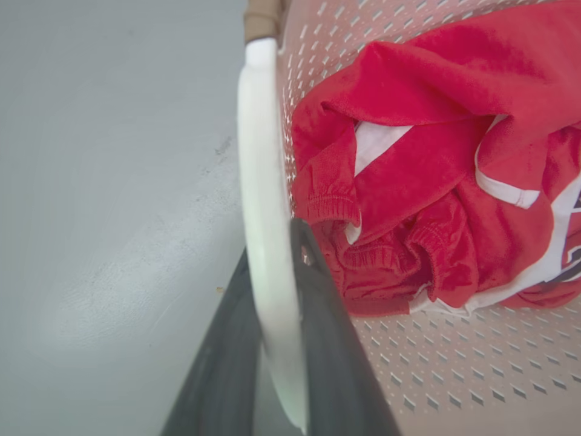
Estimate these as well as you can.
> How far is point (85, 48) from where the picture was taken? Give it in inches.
11.2 in, roughly.
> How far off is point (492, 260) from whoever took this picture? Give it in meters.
Maybe 0.206 m.
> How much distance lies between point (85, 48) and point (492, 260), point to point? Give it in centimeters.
About 41.1 cm apart.
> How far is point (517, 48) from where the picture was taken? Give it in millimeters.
It's about 162 mm away.
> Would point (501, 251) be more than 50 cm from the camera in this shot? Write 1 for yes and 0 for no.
0
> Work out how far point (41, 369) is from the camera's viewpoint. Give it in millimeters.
Depth: 297 mm.
